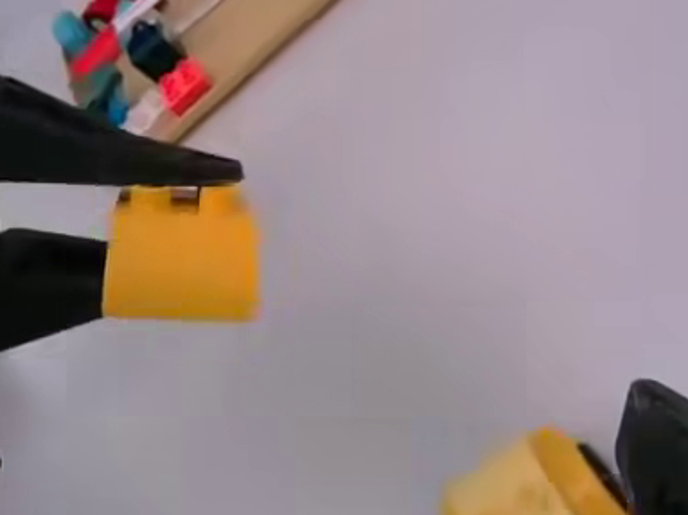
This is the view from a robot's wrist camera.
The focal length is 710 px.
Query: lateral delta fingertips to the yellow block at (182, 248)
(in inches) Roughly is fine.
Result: Looks like 1in left.
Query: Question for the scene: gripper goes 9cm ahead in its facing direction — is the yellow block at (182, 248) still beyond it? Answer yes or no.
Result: no
